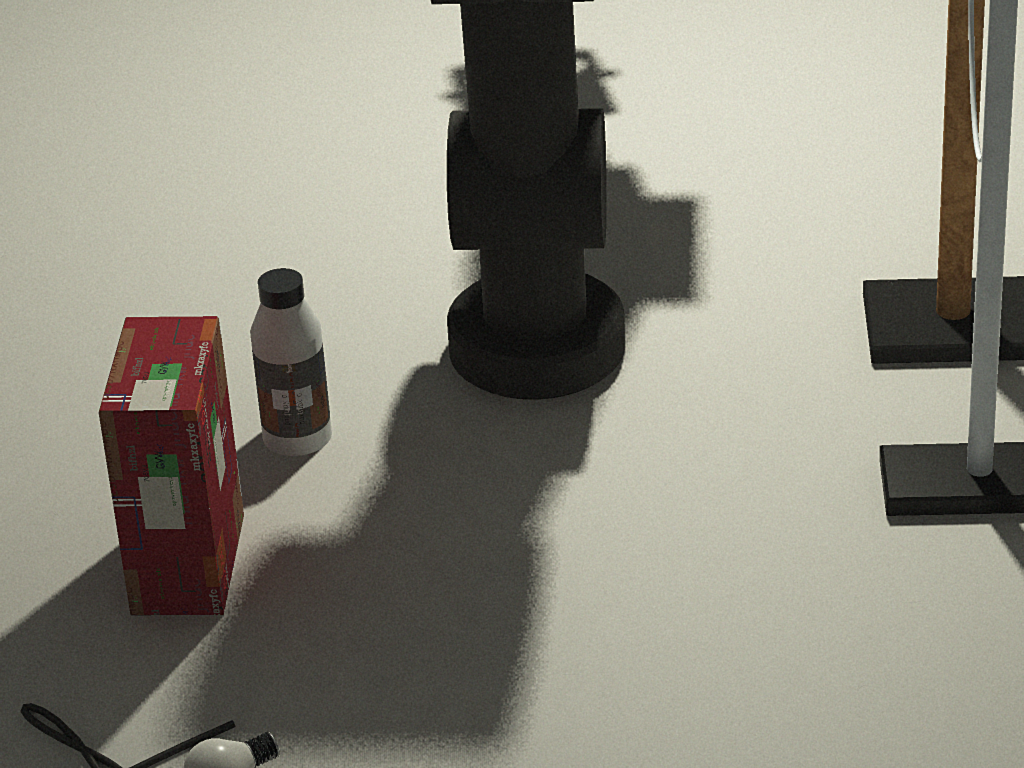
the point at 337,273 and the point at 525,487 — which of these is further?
the point at 337,273

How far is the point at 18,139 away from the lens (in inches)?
94.42

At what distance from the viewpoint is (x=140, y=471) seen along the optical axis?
182.8 cm

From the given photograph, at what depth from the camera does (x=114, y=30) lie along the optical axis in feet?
8.343

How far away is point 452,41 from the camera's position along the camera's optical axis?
249.8cm

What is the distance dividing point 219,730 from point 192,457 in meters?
0.167

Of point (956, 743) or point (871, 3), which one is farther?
point (871, 3)

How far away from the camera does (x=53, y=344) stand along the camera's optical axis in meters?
2.153

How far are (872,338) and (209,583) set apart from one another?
513 mm

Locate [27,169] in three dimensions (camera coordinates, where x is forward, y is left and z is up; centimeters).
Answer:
(235.9, 38.3, 17.0)

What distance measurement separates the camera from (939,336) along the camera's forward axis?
6.825 ft

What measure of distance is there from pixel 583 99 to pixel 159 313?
1.402 ft

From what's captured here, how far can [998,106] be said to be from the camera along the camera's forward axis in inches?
70.37

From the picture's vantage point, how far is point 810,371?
2079mm

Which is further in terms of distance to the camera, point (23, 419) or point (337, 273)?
point (337, 273)

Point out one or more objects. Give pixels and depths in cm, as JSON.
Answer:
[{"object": "bulb", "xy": [233, 753], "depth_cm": 173.5}, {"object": "box", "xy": [172, 465], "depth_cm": 182.4}]

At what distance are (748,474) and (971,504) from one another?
151 mm

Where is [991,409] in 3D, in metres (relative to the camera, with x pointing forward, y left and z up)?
(1.917, -0.308, -0.016)
